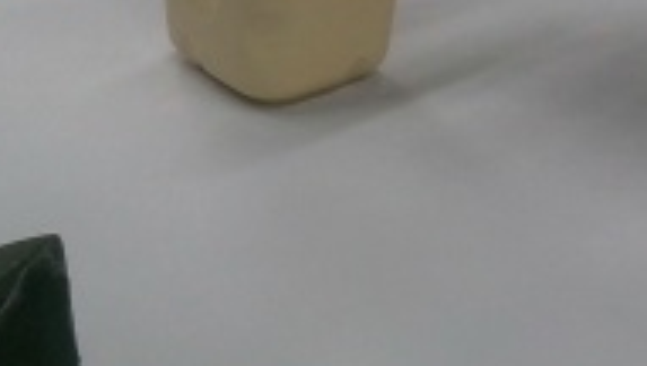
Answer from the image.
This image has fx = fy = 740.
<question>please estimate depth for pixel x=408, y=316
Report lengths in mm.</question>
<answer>about 215 mm</answer>
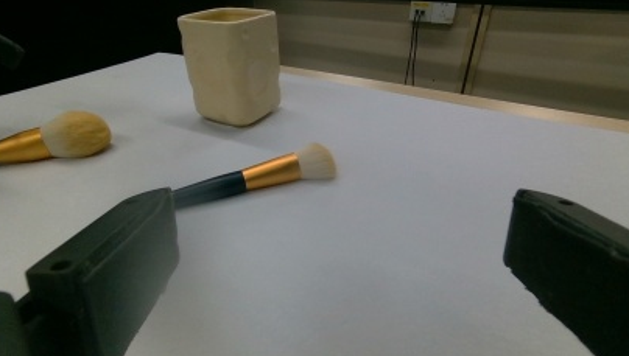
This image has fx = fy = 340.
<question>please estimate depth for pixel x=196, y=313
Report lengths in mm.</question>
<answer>about 181 mm</answer>
